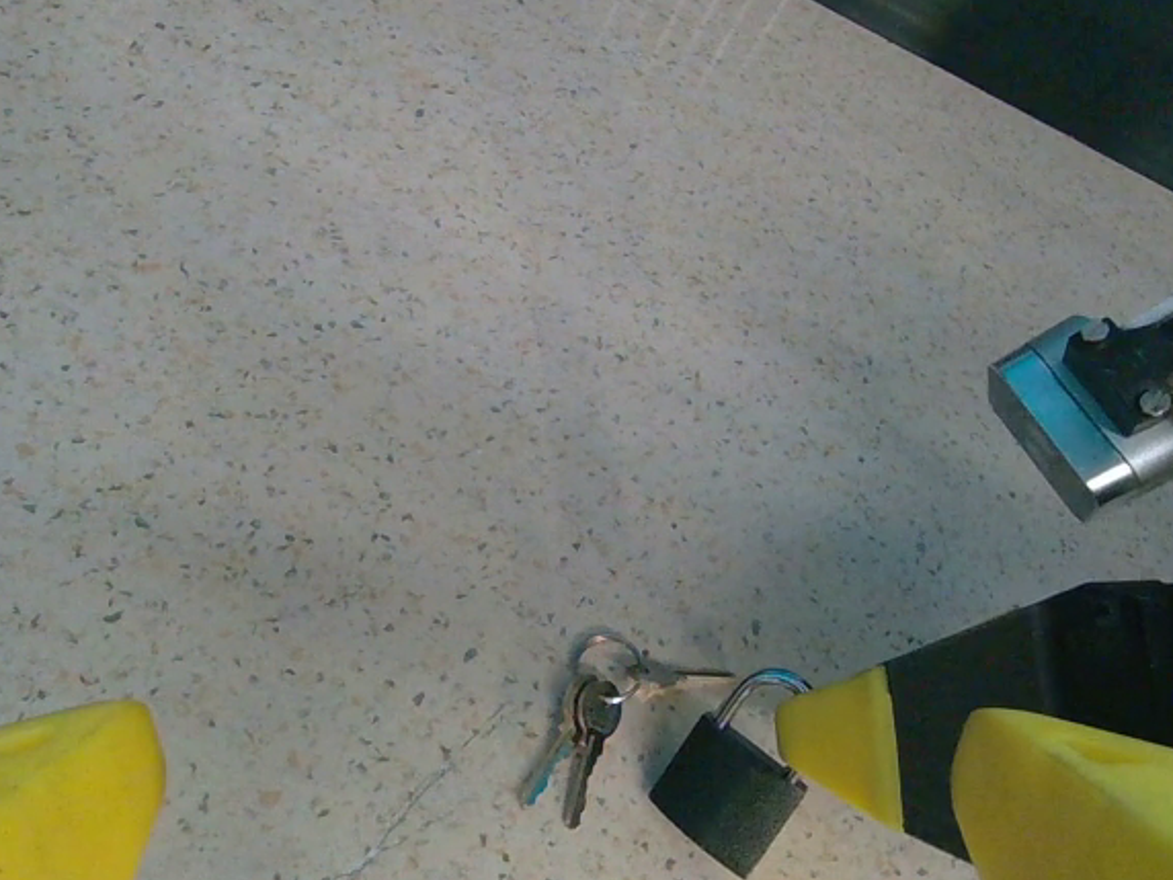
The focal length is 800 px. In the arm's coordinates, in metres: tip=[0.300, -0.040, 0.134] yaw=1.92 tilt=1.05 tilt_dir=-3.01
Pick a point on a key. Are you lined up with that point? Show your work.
Key: at (595, 714)
Where the gripper would land, going straight down: (376, 841)
Gap right in the picture ≈ 0.056 m
Gap up in the picture ≈ 0.035 m
Picture right, in the arm's axes = (cos(yaw), sin(yaw)) = (cos(1.92), sin(1.92)) = (-0.342, 0.940)
Picture up, in the arm's axes = (-sin(yaw), cos(yaw)) = (-0.940, -0.342)
Move = gap right × picture right + gap up × picture up = 0.056 × (-0.342, 0.940) + 0.035 × (-0.940, -0.342) = (-0.052, 0.041) m
Target = tip + move = (0.300, -0.040) + (-0.052, 0.041) = (0.248, 0.001) m
Distance to move = √((-0.052)² + 0.041²) = 0.066 m
Lined up (within 0.02 m)? 0.066 ≥ 0.02, so no
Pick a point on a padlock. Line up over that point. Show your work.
Padlock: at (729, 796)
Where the gripper would land, going straight down: (376, 841)
Gap right in the picture ≈ 0.091 m
Gap up in the picture ≈ 0.014 m
Picture right, in the arm's axes = (cos(yaw), sin(yaw)) = (cos(1.92), sin(1.92)) = (-0.342, 0.940)
Picture up, in the arm's axes = (-sin(yaw), cos(yaw)) = (-0.940, -0.342)
Move = gap right × picture right + gap up × picture up = 0.091 × (-0.342, 0.940) + 0.014 × (-0.940, -0.342) = (-0.044, 0.081) m
Target = tip + move = (0.300, -0.040) + (-0.044, 0.081) = (0.256, 0.041) m
Distance to move = √((-0.044)² + 0.081²) = 0.092 m
Lined up to begin with (within 0.02 m)? 0.092 ≥ 0.02, so no
